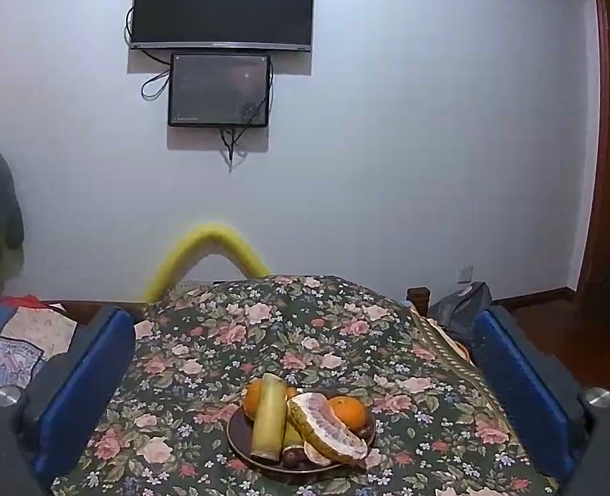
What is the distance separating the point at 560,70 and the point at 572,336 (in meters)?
1.439

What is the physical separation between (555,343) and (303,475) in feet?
6.078

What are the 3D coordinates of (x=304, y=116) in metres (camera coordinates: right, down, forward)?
(-0.004, -0.530, 1.597)

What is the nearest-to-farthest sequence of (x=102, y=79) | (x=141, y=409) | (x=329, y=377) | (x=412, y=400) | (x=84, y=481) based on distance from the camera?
(x=84, y=481), (x=141, y=409), (x=412, y=400), (x=329, y=377), (x=102, y=79)

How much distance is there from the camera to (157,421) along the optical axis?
49.5 cm

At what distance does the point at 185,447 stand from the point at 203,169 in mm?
1293

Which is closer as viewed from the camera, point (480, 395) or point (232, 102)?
point (480, 395)

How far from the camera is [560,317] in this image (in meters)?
1.999

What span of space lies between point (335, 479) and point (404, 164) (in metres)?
1.516

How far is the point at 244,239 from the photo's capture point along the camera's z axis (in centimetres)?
170.1

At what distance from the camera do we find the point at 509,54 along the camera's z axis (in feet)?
5.527

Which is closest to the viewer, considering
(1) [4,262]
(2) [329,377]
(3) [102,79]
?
(2) [329,377]

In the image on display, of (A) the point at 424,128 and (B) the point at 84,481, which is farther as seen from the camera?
(A) the point at 424,128

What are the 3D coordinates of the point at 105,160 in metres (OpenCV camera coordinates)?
(-0.810, -0.335, 1.494)

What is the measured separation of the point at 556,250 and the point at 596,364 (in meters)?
0.795

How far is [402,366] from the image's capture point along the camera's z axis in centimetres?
69.3

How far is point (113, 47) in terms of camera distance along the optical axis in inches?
53.81

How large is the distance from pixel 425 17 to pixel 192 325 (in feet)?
5.223

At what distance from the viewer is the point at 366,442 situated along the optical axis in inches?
18.33

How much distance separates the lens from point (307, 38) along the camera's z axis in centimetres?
144.3

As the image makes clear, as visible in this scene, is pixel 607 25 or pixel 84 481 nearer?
pixel 84 481

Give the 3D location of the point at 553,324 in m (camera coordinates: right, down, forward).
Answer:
(1.362, 0.464, 1.944)

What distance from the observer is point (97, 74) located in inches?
54.58
